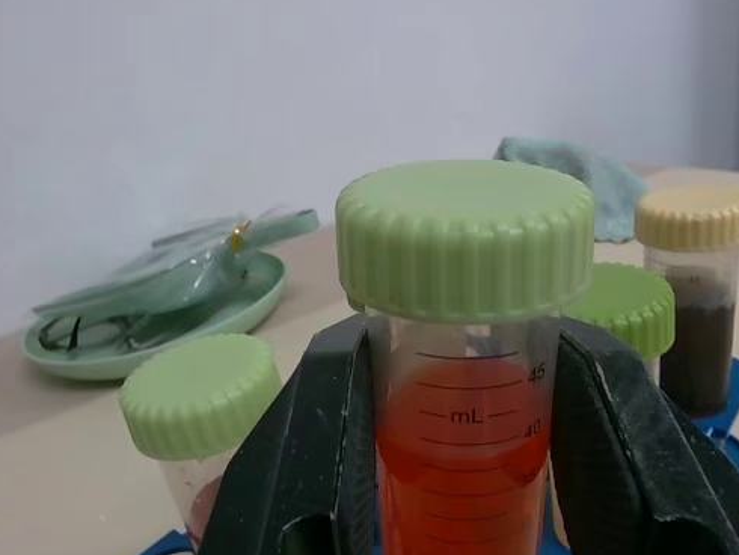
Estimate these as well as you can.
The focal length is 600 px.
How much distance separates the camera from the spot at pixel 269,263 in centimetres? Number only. 47.2
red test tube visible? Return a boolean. true
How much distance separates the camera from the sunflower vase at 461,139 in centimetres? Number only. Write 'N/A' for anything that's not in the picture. N/A
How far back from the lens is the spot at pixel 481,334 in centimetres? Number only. 7.1
